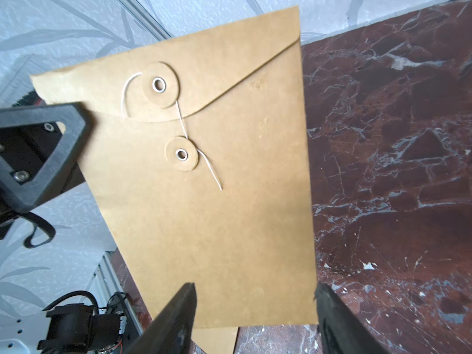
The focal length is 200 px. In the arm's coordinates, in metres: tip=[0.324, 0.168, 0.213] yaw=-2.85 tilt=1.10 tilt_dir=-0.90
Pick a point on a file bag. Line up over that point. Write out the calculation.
File bag: pixel (210, 199)
Where the gripper would land: (353, 297)
Error right in the image: about -0.044 m
Error up in the image: about 0.057 m
Image right, in the arm's axes = (cos(yaw), sin(yaw)) = (cos(-2.85), sin(-2.85)) = (-0.958, -0.287)
Image up, in the arm's axes = (-sin(yaw), cos(yaw)) = (0.287, -0.958)
Move = error right * image right + error up * image up = -0.044 * (-0.958, -0.287) + 0.057 * (0.287, -0.958) = (0.059, -0.042) m
Goal = tip + move = (0.324, 0.168) + (0.059, -0.042) = (0.383, 0.126) m
Distance to move = sqrt(0.059^2 + (-0.042)^2) = 0.072 m
Lined up before the move (within 0.02 m)? 0.072 >= 0.02, so no
